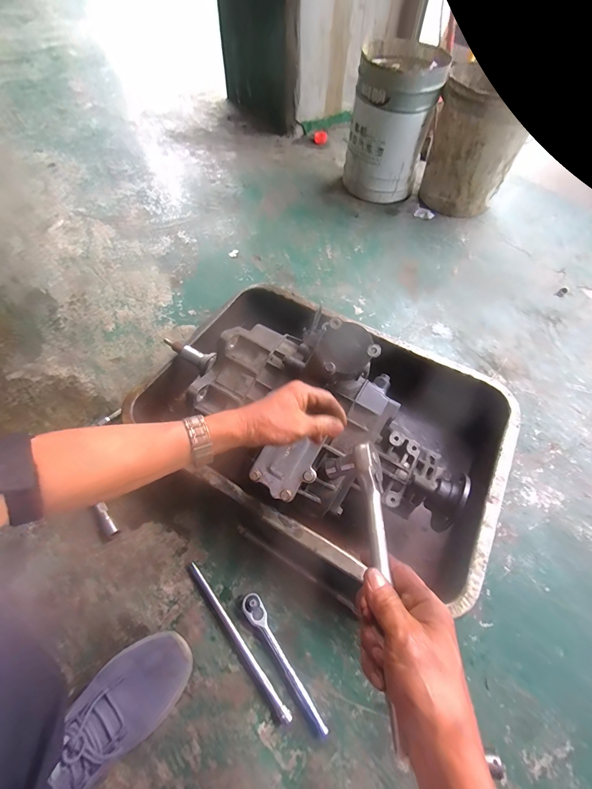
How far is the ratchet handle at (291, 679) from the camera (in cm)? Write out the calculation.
Edges: (245, 594), (319, 737)
Physical size: about 23.7 cm
Size in the image = sqrt((319 - 245)^2 + (737 - 594)^2) = 161 px
Focal length: about 330 px
Depth = focal length * physical size / size in the image = 330 * 23.7 / 161 = 48.6 cm
